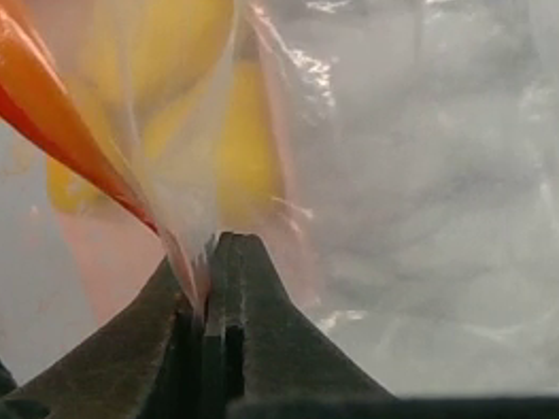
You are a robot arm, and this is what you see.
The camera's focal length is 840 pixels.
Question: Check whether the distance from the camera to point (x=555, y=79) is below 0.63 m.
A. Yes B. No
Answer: A.

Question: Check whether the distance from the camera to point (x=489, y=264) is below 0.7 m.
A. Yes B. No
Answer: A.

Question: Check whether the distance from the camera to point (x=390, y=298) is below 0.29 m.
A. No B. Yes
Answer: A.

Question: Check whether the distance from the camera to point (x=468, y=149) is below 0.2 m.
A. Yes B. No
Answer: B.

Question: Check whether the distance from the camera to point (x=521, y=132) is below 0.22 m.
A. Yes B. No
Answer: B.

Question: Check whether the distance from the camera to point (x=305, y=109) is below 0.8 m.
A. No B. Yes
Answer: B.

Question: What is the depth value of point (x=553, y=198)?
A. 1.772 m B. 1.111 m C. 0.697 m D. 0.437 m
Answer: D.

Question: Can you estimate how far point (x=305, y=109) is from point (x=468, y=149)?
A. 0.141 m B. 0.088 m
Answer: B.

